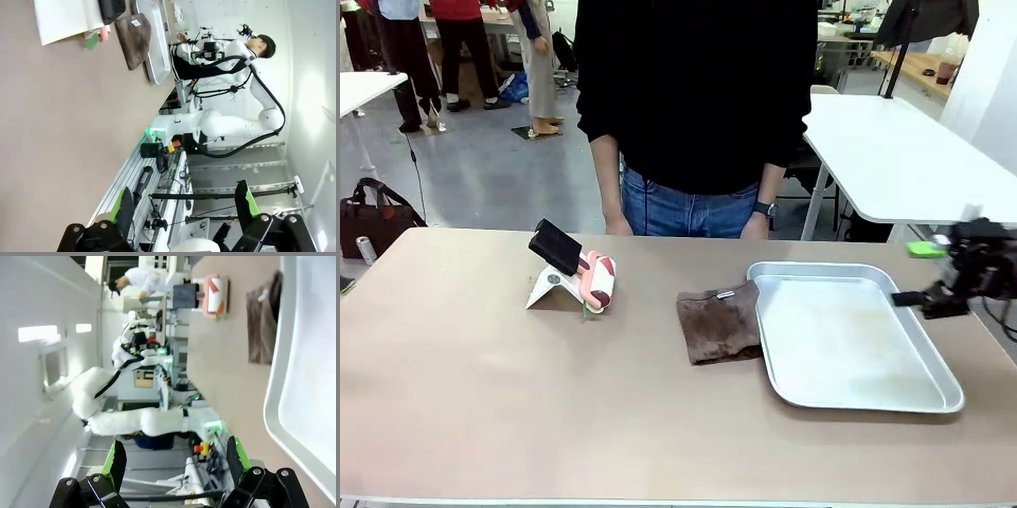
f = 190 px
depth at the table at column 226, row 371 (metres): 0.55
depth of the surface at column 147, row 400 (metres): 5.75
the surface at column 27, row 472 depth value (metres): 1.74
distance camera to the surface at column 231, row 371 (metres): 0.51
